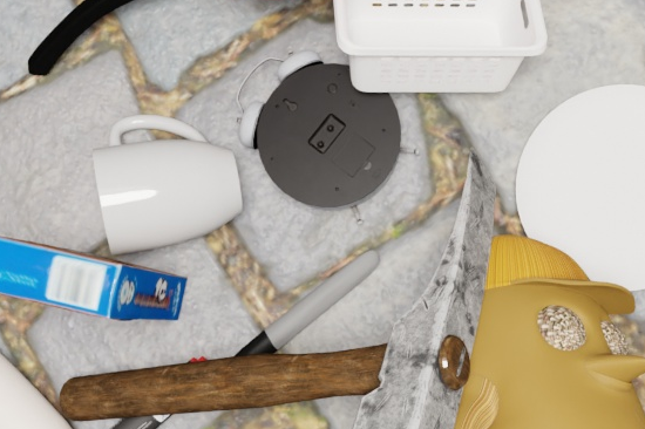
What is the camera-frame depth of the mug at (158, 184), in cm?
72.2
